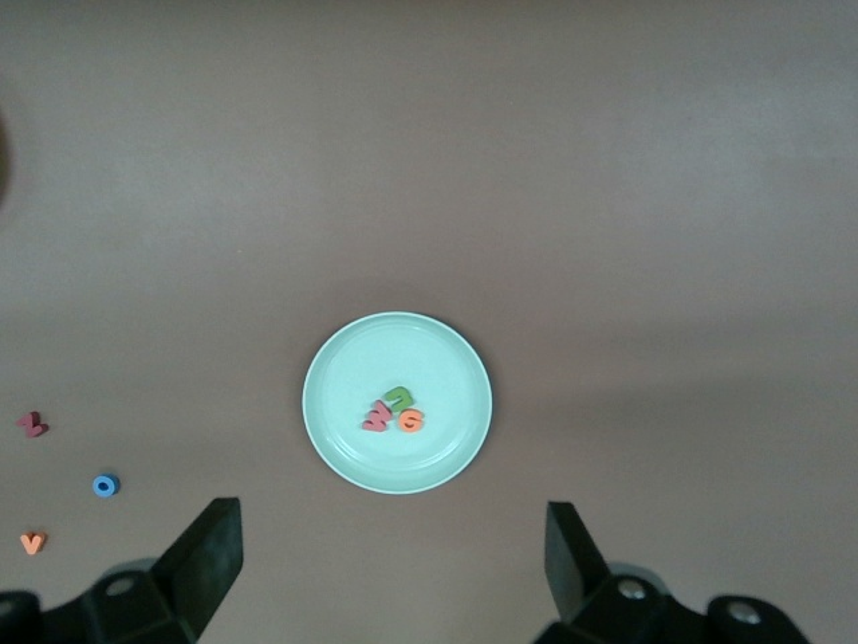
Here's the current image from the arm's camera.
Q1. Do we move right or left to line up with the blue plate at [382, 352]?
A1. left

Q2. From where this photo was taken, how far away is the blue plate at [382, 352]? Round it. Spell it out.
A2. fifty-five centimetres

